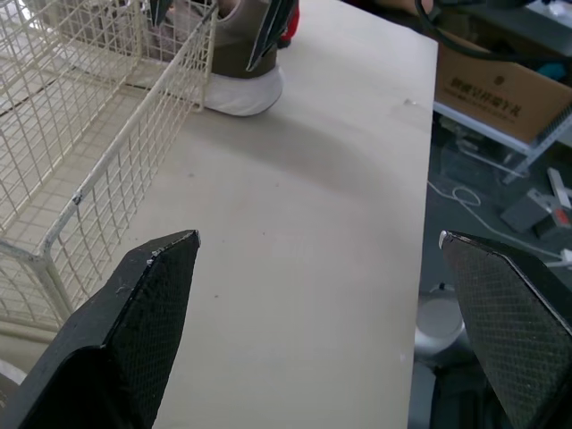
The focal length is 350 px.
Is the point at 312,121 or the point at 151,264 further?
the point at 312,121

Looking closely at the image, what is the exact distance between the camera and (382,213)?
0.337 m

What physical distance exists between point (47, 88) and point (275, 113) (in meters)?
0.217

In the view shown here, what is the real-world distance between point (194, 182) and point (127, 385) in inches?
9.91

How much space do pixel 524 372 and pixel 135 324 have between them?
7.5 centimetres

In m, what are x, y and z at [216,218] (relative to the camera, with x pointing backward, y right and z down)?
(-0.284, -0.056, 0.002)

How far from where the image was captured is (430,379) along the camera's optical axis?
41.5 cm

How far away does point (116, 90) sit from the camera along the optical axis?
33.4 centimetres

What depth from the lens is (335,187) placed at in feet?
1.121

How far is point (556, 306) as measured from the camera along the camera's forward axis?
6.1 centimetres

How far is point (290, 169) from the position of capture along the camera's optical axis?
13.39 inches

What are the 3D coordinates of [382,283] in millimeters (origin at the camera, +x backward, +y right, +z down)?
(-287, 80, 55)

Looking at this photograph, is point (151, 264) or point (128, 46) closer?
point (151, 264)

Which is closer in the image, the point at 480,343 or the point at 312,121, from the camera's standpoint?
the point at 480,343

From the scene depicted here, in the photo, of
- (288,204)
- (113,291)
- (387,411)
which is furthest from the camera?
(288,204)

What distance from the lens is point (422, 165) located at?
40.3 centimetres

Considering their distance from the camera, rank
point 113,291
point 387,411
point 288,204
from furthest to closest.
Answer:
point 288,204
point 387,411
point 113,291

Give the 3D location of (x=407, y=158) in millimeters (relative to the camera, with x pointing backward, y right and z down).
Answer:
(-404, 141, -66)

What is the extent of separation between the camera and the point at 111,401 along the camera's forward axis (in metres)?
0.060

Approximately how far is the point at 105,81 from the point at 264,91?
15.3 cm

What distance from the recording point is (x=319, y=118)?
1.326ft

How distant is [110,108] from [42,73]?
0.069 m

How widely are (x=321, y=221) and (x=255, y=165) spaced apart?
0.082 meters
